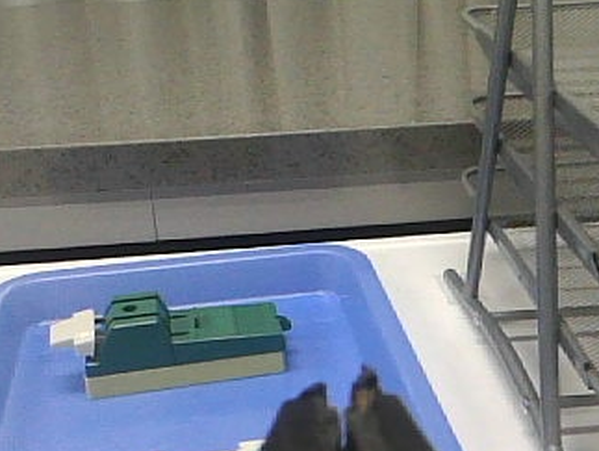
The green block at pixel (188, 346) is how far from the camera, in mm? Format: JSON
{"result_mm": 543}
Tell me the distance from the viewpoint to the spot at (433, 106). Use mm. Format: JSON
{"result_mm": 747}
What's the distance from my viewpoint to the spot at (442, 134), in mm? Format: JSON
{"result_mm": 707}
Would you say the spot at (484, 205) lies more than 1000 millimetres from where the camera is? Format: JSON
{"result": false}
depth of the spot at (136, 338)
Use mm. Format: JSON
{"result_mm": 535}
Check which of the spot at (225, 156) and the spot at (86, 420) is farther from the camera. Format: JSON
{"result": "spot at (225, 156)"}
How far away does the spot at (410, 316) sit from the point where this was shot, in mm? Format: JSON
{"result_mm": 625}
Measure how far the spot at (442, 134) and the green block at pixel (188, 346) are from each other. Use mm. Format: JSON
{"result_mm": 281}
